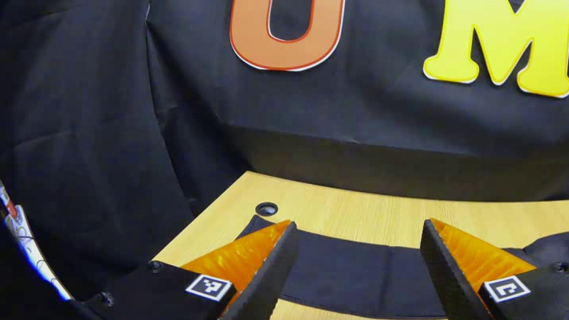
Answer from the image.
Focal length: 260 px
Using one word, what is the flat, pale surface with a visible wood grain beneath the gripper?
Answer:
Table
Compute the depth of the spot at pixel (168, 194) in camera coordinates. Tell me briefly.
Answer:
I'd estimate 80.8 cm.
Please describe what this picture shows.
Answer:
The picture shows a light wooden surface with a strip of black material across it, seen between two dark gripper fingers with orange inner parts and square markers, in front of a black cloth backdrop bearing large colourful letters.
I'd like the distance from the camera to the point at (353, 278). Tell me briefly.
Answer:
It's roughly 39.8 cm from the lens.
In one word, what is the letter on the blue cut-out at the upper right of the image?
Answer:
M, though it is yellow rather than blue.
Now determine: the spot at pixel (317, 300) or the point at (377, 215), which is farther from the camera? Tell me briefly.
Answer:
The point at (377, 215) lies farther out.
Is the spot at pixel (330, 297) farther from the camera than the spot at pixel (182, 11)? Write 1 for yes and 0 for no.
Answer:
0
